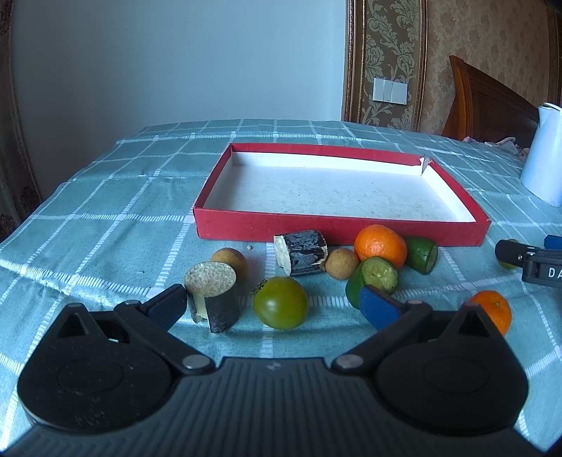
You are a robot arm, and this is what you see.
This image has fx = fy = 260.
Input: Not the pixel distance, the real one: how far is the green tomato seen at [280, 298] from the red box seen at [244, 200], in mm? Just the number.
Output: 161
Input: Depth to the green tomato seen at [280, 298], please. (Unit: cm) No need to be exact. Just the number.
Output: 15
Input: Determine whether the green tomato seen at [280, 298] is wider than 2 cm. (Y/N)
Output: Y
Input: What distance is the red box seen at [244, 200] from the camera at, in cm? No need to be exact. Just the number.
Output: 29
